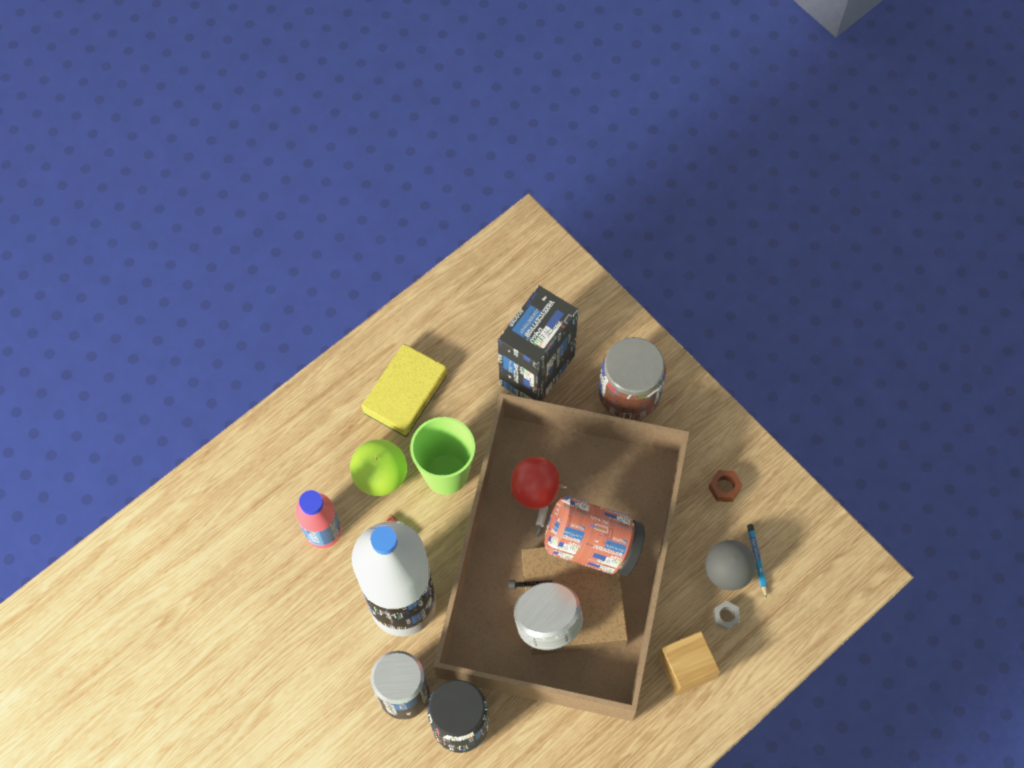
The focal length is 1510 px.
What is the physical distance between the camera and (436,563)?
6.690ft

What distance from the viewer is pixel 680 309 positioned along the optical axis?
3000 millimetres

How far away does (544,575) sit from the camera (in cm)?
198.6

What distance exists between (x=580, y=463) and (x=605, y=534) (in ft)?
0.62

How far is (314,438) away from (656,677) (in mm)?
571

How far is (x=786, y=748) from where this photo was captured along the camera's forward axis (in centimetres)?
268.0

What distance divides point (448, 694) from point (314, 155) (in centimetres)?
158.3

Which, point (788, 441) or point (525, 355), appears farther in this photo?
point (788, 441)

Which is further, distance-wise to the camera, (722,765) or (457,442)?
(722,765)

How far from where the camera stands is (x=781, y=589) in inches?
79.62

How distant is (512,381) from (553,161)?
3.733 ft

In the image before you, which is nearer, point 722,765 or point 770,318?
point 722,765

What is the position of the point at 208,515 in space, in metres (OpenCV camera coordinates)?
(-0.414, 0.179, 2.067)

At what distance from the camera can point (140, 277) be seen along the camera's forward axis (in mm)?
3036

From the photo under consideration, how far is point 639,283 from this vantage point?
3.02 meters

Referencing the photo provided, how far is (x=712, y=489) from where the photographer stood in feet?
6.76

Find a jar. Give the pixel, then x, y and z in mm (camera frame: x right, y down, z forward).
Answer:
(632, 378), at (161, -7, 2023)

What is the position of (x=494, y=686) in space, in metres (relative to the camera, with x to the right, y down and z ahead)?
(-0.023, 0.389, 1.947)

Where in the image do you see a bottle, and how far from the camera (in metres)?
(318, 519), 1.951 metres
